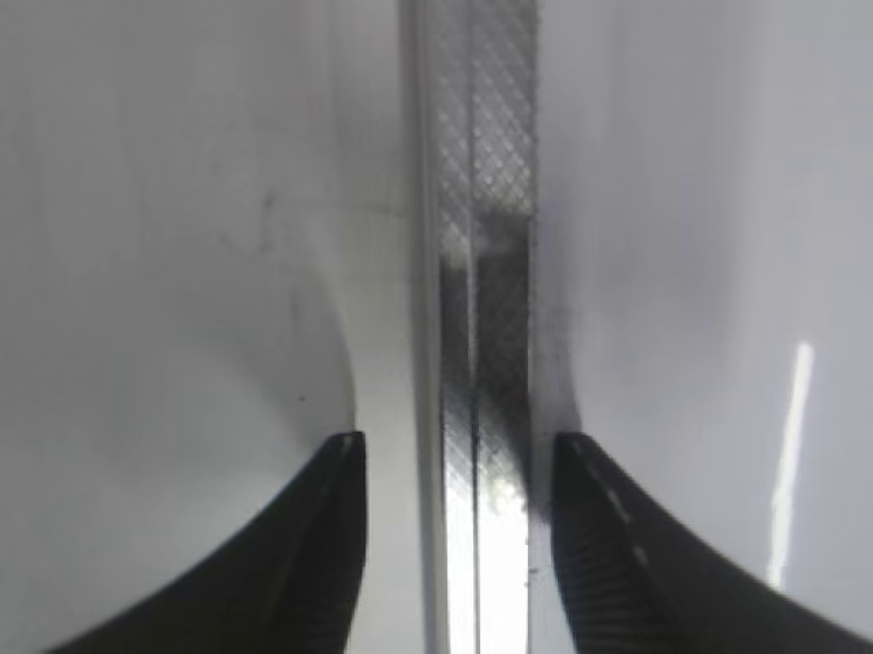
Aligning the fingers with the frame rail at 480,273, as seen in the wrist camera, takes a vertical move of 3.8 centimetres up.
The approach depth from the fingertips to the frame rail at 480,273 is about 0.5 centimetres.
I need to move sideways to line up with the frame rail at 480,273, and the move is 0.5 centimetres to the right.
